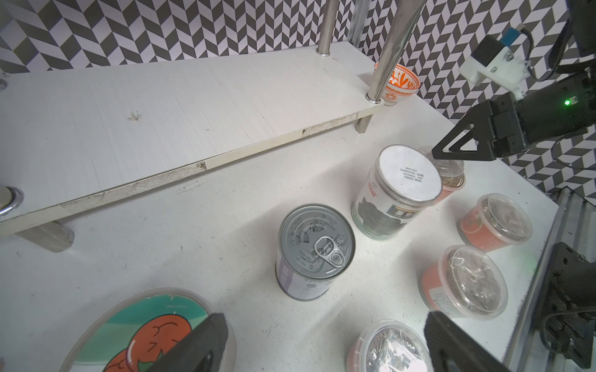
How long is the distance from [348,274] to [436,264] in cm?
10.6

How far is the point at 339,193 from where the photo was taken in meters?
0.335

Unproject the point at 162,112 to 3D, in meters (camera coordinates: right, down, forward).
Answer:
(-0.189, -0.098, 0.258)

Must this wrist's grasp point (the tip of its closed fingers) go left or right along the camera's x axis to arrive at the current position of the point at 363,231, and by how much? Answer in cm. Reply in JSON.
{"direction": "right", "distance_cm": 7.1}

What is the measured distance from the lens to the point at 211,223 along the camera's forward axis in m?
0.265

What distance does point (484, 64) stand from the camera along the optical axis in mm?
262

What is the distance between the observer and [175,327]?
136 millimetres

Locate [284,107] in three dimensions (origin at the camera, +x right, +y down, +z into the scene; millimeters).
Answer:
(-45, -128, 316)

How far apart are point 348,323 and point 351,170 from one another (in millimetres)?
223

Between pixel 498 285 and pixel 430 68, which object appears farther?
pixel 430 68

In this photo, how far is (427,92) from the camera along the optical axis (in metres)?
0.609

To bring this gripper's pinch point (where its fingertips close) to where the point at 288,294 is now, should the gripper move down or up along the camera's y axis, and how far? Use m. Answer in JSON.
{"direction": "down", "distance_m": 0.054}

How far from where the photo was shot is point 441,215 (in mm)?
360

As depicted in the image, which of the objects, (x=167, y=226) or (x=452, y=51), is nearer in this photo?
(x=167, y=226)

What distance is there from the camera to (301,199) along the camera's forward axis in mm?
313

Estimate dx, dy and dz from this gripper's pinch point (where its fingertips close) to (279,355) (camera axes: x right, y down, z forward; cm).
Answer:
(-3.6, 9.8, 11.4)

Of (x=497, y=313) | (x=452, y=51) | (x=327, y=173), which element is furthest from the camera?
(x=452, y=51)

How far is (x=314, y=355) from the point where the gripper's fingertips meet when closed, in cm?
15.8

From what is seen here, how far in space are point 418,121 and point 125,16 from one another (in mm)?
595

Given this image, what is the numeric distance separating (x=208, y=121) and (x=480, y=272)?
37.0 cm

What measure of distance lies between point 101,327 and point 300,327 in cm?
16.3

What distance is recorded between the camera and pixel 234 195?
0.961ft

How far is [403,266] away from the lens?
292 millimetres

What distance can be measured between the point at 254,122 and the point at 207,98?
76 mm

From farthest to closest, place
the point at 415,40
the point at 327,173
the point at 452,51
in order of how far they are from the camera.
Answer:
the point at 415,40, the point at 452,51, the point at 327,173

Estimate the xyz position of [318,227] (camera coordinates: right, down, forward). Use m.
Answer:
(0.004, 0.027, 0.205)

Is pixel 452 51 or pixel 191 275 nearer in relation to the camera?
pixel 191 275
